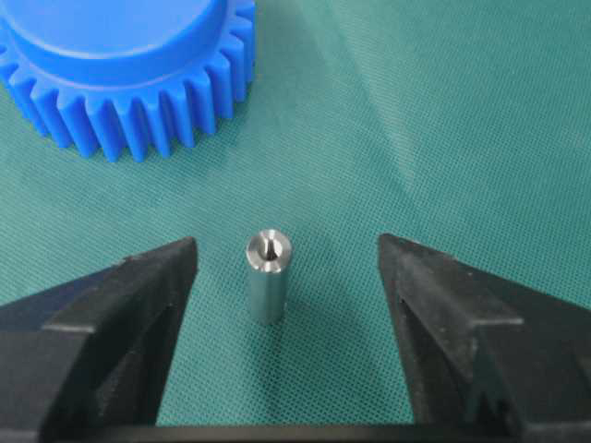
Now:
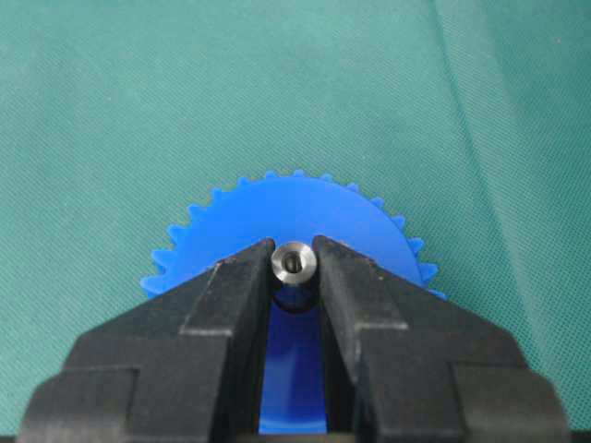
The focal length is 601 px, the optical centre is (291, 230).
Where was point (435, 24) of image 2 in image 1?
out of view
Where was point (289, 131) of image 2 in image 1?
out of view
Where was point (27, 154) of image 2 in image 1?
out of view
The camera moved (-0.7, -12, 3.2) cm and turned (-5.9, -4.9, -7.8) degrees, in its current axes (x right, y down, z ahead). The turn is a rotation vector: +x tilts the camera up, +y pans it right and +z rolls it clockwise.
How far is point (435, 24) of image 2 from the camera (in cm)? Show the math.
Same point in image 1: out of view, so can't triangulate
Depth ≈ 24.3 cm
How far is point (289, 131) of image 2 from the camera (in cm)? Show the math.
Same point in image 1: out of view, so can't triangulate
Depth ≈ 22.4 cm
